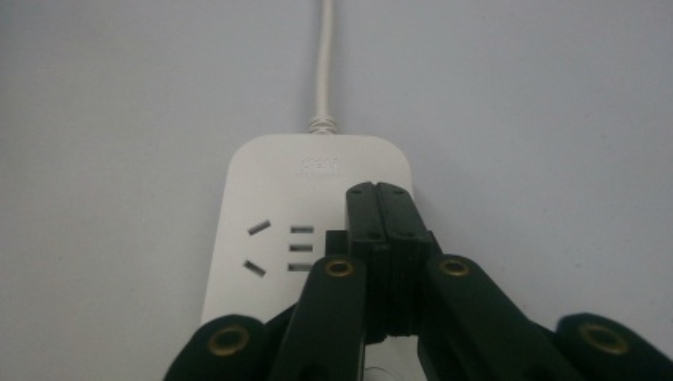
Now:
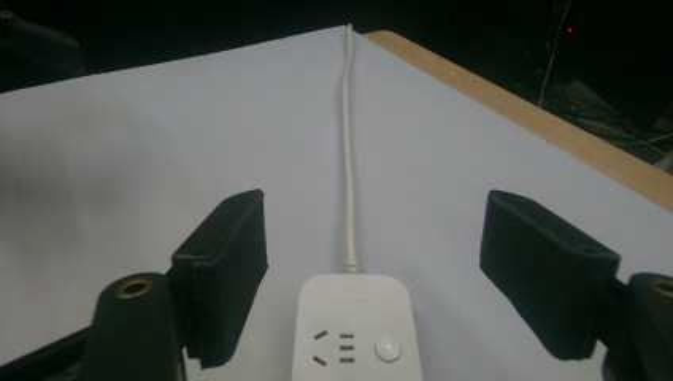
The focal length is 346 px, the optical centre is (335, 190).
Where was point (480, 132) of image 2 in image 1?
out of view
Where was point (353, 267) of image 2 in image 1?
[322, 127]
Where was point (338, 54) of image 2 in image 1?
out of view
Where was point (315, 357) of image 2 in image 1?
[247, 263]
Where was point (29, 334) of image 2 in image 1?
out of view
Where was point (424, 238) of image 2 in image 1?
[436, 92]
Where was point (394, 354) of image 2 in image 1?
hidden
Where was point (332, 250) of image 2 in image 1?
[298, 107]
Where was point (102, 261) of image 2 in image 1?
out of view
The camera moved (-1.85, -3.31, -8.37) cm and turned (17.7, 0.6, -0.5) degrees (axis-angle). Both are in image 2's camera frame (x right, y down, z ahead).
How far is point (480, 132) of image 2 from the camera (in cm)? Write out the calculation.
Match in image 1: out of view, so can't triangulate
Depth by eye ≈ 39.5 cm
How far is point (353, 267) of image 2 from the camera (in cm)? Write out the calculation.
Match in image 1: (322, 127)
Lens distortion: small
Corrected for the turn = (322, 127) rotated by (-17.7, -0.6, 0.5) degrees = (319, 235)
Disparity in x = 319 − 353 = -34 px
Pixels from centre = 319 − 335 = -16 px
Depth = (focal length × move right − pixels from centre × move ahead) / disparity = (346 × (-1.85) − (-16) × (-8.37)) / (-34) = (-640.1 − 133.92) / (-34) = -774.02 / (-34) = 22.8 cm
